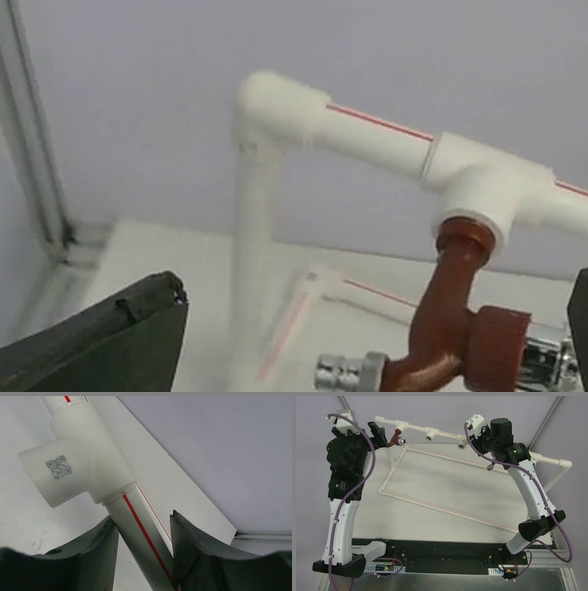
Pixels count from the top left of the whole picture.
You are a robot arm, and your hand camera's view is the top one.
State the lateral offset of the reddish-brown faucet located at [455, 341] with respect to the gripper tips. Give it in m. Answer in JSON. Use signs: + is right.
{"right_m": 0.031}

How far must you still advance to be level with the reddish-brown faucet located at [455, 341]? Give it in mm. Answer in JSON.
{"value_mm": 50}

